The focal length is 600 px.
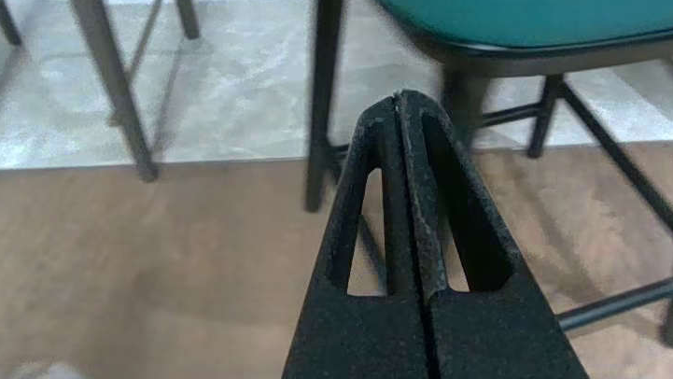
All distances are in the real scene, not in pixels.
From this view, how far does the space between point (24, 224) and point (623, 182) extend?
0.944 meters

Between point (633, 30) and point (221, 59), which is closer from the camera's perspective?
point (633, 30)

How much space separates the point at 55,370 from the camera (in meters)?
0.790

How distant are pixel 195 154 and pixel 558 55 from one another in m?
0.786

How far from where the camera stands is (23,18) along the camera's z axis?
1317mm

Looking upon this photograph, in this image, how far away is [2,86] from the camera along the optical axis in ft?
3.811

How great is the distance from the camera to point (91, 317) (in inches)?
32.96

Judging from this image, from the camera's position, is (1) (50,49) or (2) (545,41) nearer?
(2) (545,41)

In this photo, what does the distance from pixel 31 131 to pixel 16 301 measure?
355 millimetres

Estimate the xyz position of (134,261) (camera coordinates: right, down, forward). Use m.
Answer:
(-0.292, 0.103, 0.893)

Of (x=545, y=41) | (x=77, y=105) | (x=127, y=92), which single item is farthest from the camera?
(x=77, y=105)

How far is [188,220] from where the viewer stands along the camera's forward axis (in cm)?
94.0

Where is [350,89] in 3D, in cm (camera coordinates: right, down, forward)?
(2.7, -19.2, 113.7)

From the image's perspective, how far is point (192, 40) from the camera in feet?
4.119

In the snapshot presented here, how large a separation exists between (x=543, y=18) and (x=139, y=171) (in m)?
0.790

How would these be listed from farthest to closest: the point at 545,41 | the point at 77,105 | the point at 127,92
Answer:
the point at 77,105, the point at 127,92, the point at 545,41

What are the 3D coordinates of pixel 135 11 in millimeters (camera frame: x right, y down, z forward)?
(-452, -401, 1335)

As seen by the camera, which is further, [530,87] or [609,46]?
[530,87]

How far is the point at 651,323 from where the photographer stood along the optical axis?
31.76 inches

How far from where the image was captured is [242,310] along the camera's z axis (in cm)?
83.7

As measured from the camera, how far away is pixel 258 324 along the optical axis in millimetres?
824

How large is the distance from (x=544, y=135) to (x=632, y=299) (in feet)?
1.130

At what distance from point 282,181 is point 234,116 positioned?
18.7cm
